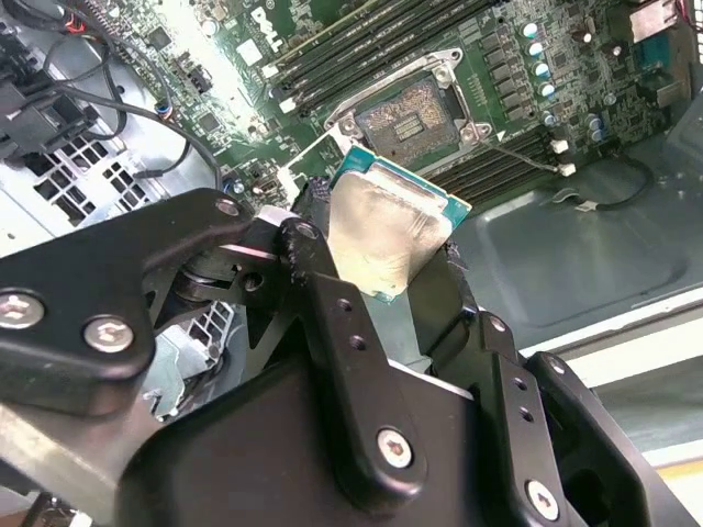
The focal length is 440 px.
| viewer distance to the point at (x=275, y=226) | 0.118 metres |
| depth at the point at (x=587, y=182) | 0.311 metres |
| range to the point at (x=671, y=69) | 0.266 metres |
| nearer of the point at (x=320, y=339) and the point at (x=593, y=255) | The point at (x=320, y=339) |
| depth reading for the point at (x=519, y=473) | 0.069 metres |
